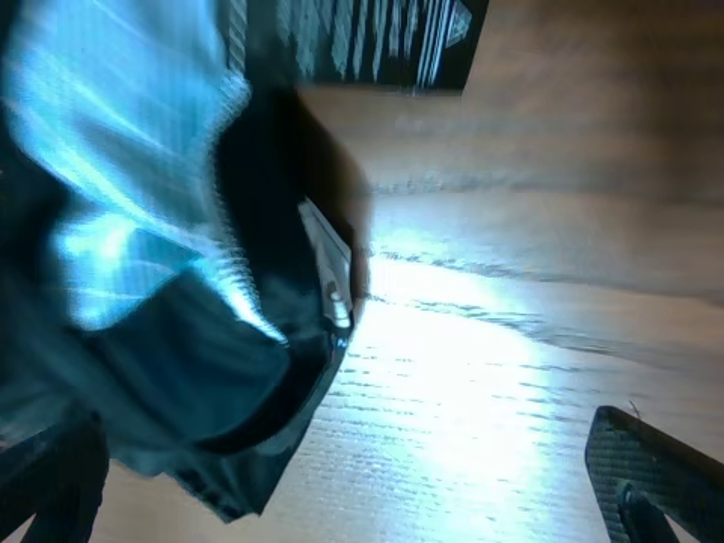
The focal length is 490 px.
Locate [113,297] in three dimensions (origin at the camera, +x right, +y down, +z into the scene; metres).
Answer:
(-0.077, 0.008, 0.149)

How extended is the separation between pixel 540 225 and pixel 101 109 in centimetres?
11.2

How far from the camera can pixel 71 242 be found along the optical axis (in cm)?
14.6

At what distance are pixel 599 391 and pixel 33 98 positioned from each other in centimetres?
17.0

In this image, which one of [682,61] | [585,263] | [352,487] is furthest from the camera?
[352,487]

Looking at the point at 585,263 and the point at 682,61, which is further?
the point at 585,263

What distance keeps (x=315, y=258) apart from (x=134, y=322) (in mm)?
64

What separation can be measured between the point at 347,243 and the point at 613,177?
0.225 ft

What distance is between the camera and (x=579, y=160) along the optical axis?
0.115 metres

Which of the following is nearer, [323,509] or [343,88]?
[343,88]

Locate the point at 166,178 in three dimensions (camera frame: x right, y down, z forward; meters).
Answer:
(-0.049, -0.023, 0.122)

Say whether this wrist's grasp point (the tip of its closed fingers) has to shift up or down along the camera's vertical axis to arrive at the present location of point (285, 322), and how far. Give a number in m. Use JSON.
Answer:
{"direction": "up", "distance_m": 0.020}

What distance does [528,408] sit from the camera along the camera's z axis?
15.0 centimetres

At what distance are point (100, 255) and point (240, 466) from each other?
0.089m

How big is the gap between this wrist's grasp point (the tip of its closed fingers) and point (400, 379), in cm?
6.4

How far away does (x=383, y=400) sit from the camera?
16.3 cm

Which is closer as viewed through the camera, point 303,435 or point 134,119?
point 134,119

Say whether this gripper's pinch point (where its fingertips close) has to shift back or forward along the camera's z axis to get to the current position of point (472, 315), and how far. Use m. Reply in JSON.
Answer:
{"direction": "forward", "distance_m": 0.045}

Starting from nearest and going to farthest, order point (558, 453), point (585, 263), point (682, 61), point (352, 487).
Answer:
point (682, 61) < point (585, 263) < point (558, 453) < point (352, 487)

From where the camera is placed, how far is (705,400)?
0.134m

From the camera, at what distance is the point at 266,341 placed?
0.149 meters

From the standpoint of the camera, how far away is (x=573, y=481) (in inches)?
6.22

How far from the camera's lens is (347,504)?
0.192 metres

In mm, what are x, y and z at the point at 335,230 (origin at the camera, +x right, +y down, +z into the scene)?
(-8, -12, 139)

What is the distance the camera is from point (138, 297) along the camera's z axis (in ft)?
0.485

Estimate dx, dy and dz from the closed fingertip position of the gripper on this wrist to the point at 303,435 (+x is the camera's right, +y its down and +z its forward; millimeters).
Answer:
(-17, 24, 79)
